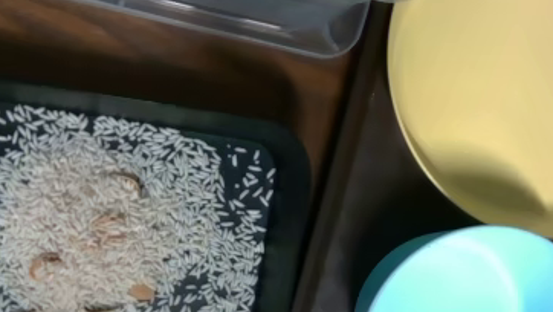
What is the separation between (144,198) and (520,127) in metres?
0.204

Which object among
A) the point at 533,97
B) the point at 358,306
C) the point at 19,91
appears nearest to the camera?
the point at 19,91

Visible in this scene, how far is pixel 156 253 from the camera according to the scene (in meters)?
0.250

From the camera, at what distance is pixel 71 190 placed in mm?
241

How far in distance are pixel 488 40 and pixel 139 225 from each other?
207 mm

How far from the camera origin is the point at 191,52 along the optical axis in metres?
0.257

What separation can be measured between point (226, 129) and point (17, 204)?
0.371 feet

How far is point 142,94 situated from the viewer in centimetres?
25.4

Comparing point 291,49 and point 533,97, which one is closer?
point 291,49

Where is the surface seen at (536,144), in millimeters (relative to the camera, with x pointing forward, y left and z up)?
(284, -140, 6)

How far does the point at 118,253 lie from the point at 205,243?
45 mm

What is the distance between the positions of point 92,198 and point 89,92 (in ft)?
0.173

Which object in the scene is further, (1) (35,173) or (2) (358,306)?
(2) (358,306)

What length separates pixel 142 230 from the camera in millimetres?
248

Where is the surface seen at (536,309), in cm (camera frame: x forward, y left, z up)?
(26.9, -13.7, -8.1)

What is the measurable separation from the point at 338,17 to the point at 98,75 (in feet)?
0.410

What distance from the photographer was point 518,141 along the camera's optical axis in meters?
0.282

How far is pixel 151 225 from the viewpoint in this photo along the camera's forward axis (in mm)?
250

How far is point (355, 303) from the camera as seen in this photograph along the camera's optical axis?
0.270m

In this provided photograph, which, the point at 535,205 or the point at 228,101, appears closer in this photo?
the point at 228,101

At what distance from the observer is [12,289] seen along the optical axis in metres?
0.240

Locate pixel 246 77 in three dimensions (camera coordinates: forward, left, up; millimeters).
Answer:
(262, 16, 41)

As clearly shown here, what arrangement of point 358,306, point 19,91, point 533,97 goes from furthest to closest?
point 533,97 > point 358,306 > point 19,91
